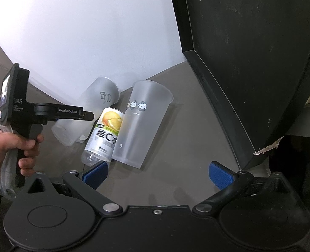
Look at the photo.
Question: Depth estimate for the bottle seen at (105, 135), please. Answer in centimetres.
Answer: 29.0cm

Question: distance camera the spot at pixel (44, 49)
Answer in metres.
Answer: 0.322m

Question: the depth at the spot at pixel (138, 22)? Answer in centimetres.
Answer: 32.2cm

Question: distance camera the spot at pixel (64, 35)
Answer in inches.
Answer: 12.2in

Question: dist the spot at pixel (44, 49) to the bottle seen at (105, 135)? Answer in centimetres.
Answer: 32.0cm

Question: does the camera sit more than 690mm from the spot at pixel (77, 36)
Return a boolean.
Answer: false

